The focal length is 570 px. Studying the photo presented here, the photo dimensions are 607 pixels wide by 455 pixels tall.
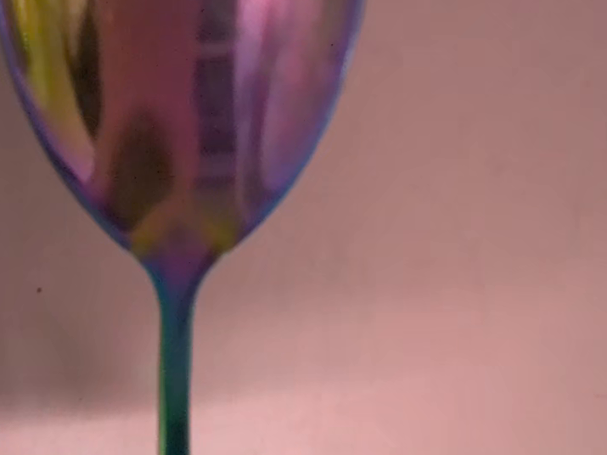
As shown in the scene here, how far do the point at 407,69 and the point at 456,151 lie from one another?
0.82 inches

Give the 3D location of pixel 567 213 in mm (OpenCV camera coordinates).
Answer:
(60, -1, 155)

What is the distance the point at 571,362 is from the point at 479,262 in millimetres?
38

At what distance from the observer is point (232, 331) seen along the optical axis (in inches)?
5.19

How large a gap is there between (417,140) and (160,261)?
7.7 cm

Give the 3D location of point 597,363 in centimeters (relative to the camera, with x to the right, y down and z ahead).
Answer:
(7.3, 3.4, 16.3)

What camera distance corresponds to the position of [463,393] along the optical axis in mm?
152

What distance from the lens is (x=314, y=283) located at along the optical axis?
137mm

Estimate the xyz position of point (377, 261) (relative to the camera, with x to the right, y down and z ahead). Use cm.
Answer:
(1.6, 0.8, 14.1)

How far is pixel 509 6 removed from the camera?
145 mm

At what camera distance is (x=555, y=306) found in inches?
6.19

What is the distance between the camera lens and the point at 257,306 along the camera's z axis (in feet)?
0.437

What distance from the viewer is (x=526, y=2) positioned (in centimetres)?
14.6

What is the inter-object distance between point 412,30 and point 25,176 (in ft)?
0.286

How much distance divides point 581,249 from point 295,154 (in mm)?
96

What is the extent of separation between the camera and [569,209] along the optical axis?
0.509ft

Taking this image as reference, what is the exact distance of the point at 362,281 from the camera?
14.1 cm
